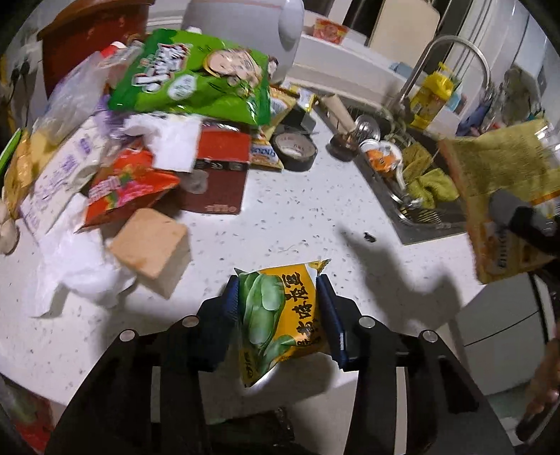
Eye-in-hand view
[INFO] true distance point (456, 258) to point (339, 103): 14.4 inches
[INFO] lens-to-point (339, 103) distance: 15.6 inches
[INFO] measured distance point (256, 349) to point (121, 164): 5.0 inches
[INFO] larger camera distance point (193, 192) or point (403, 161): point (403, 161)
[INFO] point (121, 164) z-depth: 4.1 inches
